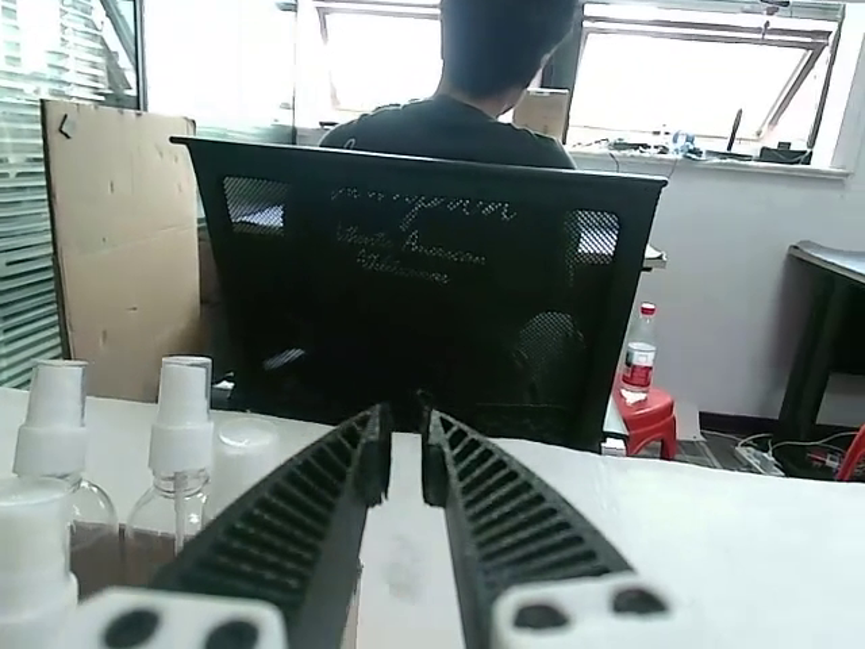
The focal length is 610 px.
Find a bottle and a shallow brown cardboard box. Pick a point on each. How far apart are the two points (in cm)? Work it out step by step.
Bottle: at (166, 514), depth ≈ 23.1 cm
Shallow brown cardboard box: at (122, 183), depth ≈ 111.8 cm
Difference in the image plane ≈ 55.2 cm
Depth difference = 111.8 − 23.1 = 88.7 cm
Total distance = √(difference in the image plane² + depth difference²) = √(55.2² + 88.7²) = 104.5 cm
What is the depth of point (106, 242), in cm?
109.6
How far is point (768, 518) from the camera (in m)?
0.38
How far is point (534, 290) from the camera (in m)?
0.61
